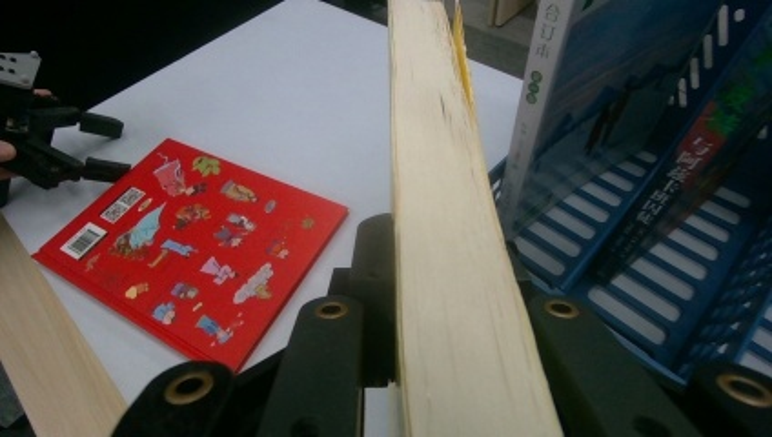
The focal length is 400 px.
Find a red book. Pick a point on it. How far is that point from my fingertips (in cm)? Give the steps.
Where the fingertips would meet: pixel (417, 242), depth ~ 11.2 cm
Red book: pixel (192, 248), depth ~ 35.8 cm
Ahead = object depth - fingertip depth = 35.8 - 11.2 = 24.6 cm
Right of the fingertips ~ -18.5 cm
Down from the fingertips ~ 2.0 cm
Distance = sqrt(ahead**2 + right**2 + down**2) = sqrt(24.6**2 + (-18.5)**2 + 2.0**2) = 30.8 cm
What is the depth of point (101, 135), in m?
0.479
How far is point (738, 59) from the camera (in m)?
0.167
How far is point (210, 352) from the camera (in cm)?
30.3
